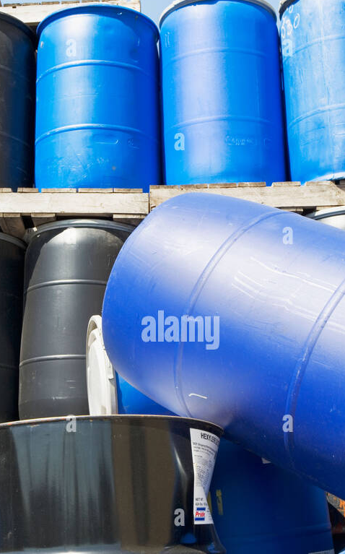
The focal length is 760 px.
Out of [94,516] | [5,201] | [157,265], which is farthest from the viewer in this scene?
[5,201]

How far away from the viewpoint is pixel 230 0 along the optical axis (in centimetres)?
503

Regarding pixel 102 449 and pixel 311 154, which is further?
pixel 311 154

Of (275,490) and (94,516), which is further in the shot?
(275,490)

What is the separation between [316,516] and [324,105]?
8.29ft

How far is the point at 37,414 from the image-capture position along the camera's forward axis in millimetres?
4338

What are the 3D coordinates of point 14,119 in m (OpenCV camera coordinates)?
(-1.01, -1.00, 5.05)

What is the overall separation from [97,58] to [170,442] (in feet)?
9.98

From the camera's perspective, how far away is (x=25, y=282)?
15.5ft

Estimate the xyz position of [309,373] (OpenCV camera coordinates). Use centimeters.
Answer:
(47, 33, 257)

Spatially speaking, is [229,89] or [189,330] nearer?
[189,330]

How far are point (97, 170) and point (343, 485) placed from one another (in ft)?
8.97

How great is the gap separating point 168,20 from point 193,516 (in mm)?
3565

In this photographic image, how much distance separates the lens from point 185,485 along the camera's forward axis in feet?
8.69

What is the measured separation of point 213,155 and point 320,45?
0.95 meters

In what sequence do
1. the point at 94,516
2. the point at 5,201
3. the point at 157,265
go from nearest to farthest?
the point at 94,516 < the point at 157,265 < the point at 5,201

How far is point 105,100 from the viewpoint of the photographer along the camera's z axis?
488 cm

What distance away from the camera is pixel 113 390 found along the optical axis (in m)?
3.51

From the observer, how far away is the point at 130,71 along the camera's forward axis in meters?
5.03

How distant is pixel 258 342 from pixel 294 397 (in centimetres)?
24

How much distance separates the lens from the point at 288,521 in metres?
3.20

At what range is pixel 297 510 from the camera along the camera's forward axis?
128 inches

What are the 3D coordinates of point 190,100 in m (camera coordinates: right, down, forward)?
(0.11, -1.08, 4.88)
